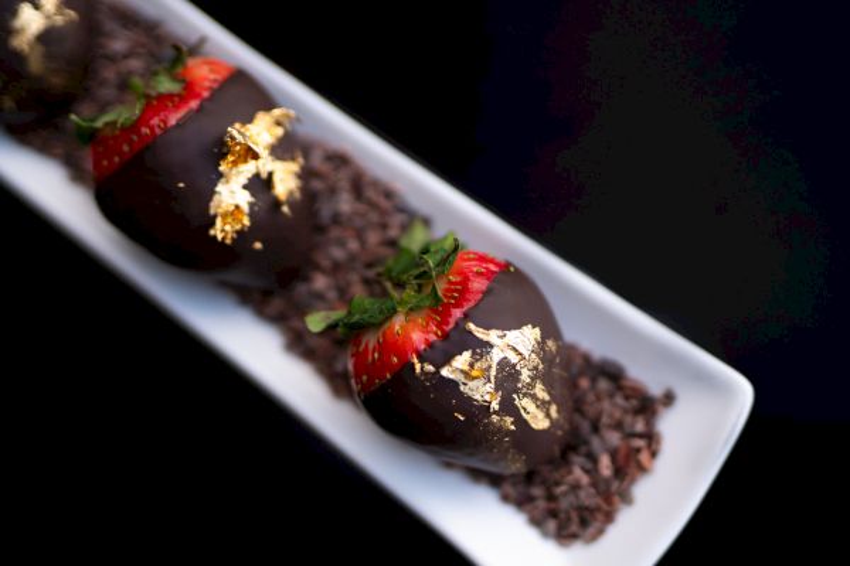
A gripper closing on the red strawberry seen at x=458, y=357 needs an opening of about 37 millimeters.
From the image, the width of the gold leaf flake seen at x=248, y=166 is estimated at 15 millimeters.
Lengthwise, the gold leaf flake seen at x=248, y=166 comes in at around 27 millimeters.
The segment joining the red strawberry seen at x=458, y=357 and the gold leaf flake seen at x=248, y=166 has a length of 51 millimeters.
